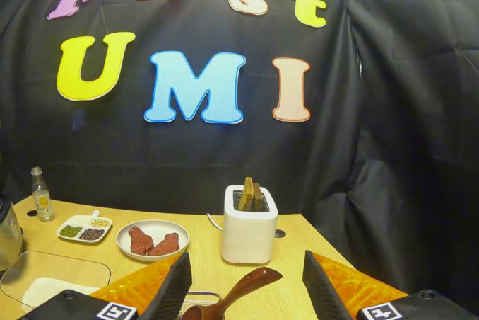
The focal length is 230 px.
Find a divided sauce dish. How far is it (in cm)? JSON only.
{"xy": [85, 229], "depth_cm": 50.8}
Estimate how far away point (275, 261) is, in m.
0.503
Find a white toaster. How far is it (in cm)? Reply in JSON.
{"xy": [249, 231], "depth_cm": 46.5}
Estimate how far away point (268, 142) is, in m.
0.856
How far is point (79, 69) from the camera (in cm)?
60.8
